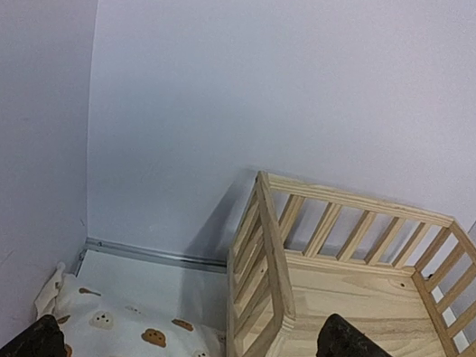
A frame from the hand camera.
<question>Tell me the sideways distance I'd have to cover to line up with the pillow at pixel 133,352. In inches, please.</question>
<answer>left 3.2 inches</answer>
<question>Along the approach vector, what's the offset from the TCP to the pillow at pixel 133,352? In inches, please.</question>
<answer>~6.7 inches</answer>
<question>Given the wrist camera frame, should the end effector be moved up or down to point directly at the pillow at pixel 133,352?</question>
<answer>down</answer>
